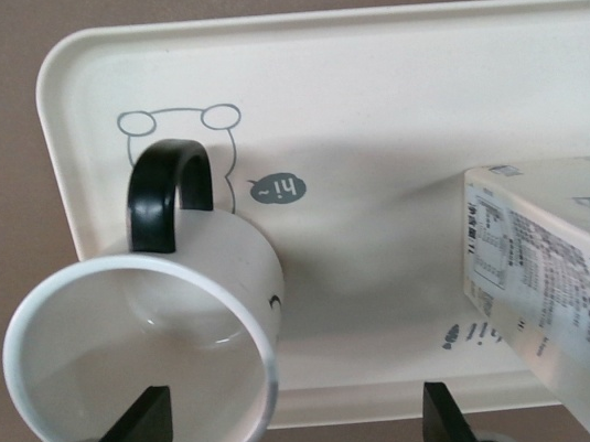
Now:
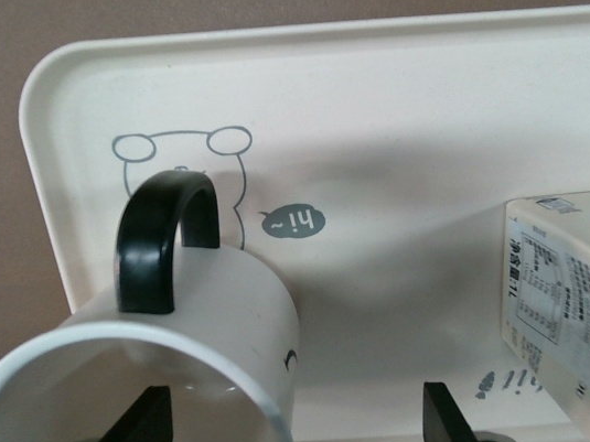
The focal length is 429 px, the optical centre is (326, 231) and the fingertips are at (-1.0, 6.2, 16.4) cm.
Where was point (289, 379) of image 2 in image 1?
[273, 316]
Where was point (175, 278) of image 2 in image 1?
[176, 228]
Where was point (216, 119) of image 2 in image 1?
[209, 98]
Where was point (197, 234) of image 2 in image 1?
[194, 197]
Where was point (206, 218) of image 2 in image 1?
[201, 182]
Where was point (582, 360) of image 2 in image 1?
[522, 300]
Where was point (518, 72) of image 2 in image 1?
[472, 55]
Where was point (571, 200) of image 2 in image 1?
[518, 166]
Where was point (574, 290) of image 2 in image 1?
[515, 240]
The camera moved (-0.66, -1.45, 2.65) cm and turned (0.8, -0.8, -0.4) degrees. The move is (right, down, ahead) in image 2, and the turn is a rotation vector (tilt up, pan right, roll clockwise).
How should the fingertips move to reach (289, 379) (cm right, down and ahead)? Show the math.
Match in image 1: (273, 316)
Lens distortion: small
With the camera's turn undone = (273, 316) rotated by (-0.8, 0.8, 0.4) degrees = (278, 322)
Parallax in y = 322 - 379 = -57 px
Pixels from centre = 322 - 231 = 91 px
Depth = (focal length * move down - pixels from centre * move ahead) / parallax = (429 * (-1.45) - 91 * 2.65) / (-57) = (-622.05 - 241.15) / (-57) = -863.2 / (-57) = 15.1 cm
Right of the camera = (x - centre x) * depth / focal length = (289 - 326) * 15.1 / 429 = -1.3 cm
Down from the camera = (y - centre y) * depth / focal length = (379 - 231) * 15.1 / 429 = 5.2 cm
From the fingertips = (right, down, depth) - fingertips = (-1.3, 5.2, 15.1) - (-1.0, 6.2, 16.4) = (-0.3, -1.0, -1.3) cm
Between the fingers? maybe
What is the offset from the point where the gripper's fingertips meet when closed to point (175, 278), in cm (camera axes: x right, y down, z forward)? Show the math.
Match in image 1: (176, 228)
Lens distortion: small
With the camera's turn undone = (176, 228) rotated by (-0.8, 0.8, 0.4) degrees = (183, 233)
Parallax in y = 233 - 278 = -45 px
Pixels from centre = 233 - 231 = 2 px
Depth = (focal length * move down - pixels from centre * move ahead) / parallax = (429 * (-1.45) - 2 * 2.65) / (-45) = (-622.05 - 5.3) / (-45) = -627.35 / (-45) = 13.9 cm
Right of the camera = (x - centre x) * depth / focal length = (175 - 326) * 13.9 / 429 = -4.9 cm
Down from the camera = (y - centre y) * depth / focal length = (278 - 231) * 13.9 / 429 = 1.5 cm
From the fingertips = (right, down, depth) - fingertips = (-4.9, 1.5, 13.9) - (-1.0, 6.2, 16.4) = (-3.9, -4.7, -2.5) cm
Between the fingers? no
